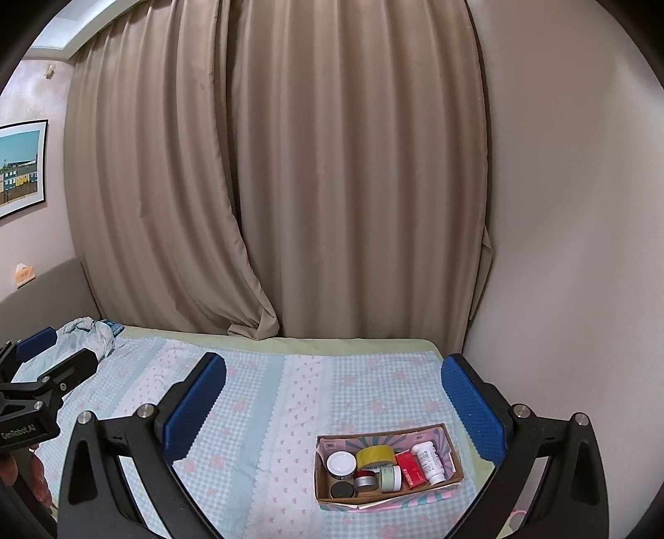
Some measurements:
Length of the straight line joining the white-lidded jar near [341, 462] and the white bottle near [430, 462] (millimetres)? Roughly 209 millimetres.
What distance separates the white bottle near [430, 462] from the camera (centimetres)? I'd estimate 45.1 centimetres.
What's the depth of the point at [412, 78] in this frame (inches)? Estimated at 25.7 inches.
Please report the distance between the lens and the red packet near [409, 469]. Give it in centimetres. Roughly 44.8 centimetres from the viewpoint.
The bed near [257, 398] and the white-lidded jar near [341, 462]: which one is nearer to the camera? Closer: the white-lidded jar
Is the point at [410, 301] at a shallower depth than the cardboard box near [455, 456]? No.
